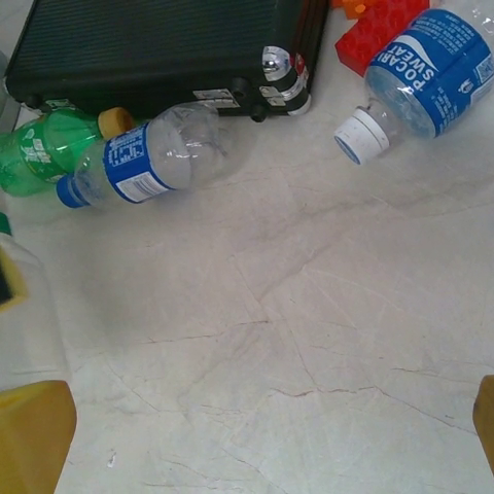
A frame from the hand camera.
(1) Which of these two is closer to the gripper's fingertips: the red toy brick at (380, 26) or the green bottle at (41, 155)? Format: JSON
Solution: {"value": "red toy brick"}
(2) The blue label vs. the black case at (148, 45): which is farther from the gripper fingertips? Format: JSON
Solution: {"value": "black case"}
(3) From the camera's view, is my hand to the left of the Pocari Sweat bottle at (427, 73)? Format: JSON
Solution: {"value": true}
(4) Which vertical direction in the image is the Pocari Sweat bottle at (427, 73) from the green bottle at (41, 155)? Answer up or down. Format: JSON
Solution: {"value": "up"}
(5) gripper goes 13cm forward, fingertips short of the Pocari Sweat bottle at (427, 73)? Format: JSON
Solution: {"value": true}
